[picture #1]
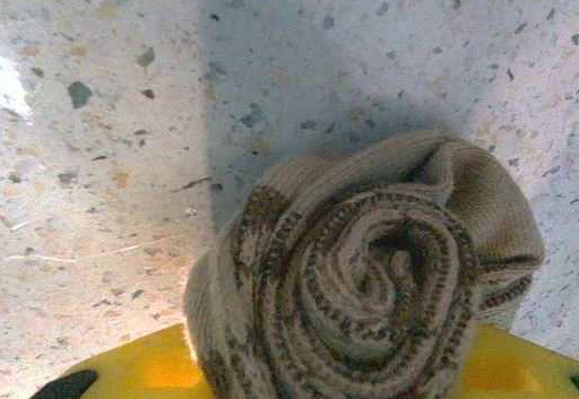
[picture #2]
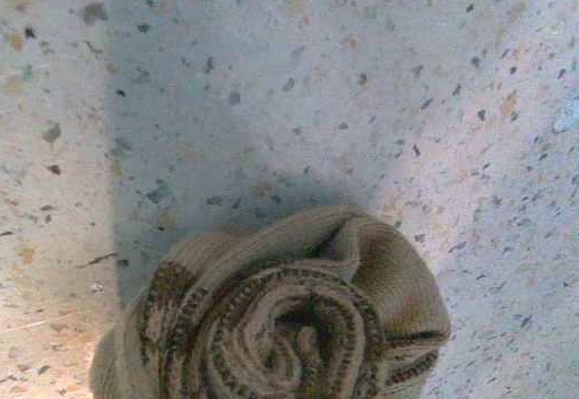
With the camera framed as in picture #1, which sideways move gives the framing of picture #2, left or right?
right

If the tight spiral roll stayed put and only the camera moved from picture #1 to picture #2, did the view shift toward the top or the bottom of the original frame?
the top

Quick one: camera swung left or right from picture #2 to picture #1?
left

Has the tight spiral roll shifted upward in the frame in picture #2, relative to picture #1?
no

